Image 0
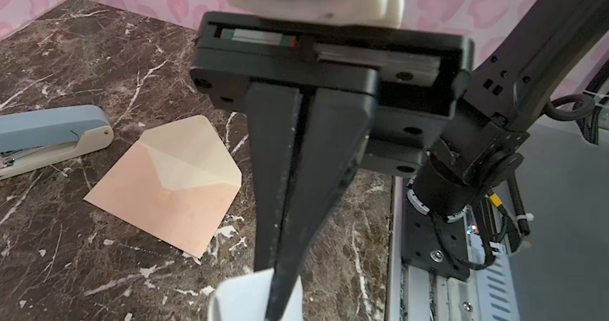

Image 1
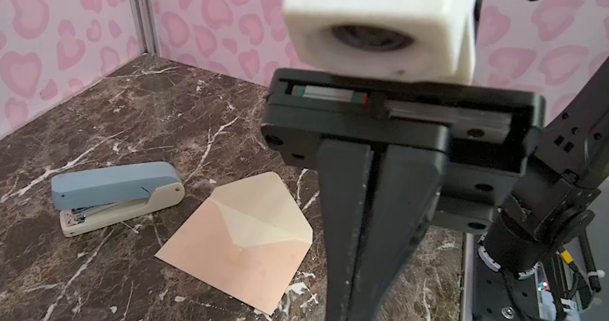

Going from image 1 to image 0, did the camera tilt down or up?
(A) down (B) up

A

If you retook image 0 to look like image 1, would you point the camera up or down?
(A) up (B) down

A

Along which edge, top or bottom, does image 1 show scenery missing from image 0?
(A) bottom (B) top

B

